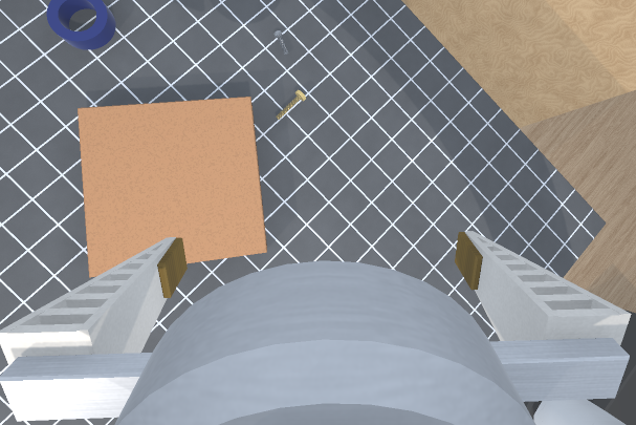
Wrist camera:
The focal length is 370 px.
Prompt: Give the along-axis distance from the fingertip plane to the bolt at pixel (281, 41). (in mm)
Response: 297

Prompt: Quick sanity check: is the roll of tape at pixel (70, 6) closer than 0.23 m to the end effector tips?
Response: Nope

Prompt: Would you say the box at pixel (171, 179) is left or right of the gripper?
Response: left

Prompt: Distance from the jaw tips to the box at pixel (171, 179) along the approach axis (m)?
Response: 0.202

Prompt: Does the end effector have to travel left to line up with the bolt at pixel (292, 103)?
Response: Yep

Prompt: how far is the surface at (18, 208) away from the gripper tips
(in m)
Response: 0.347

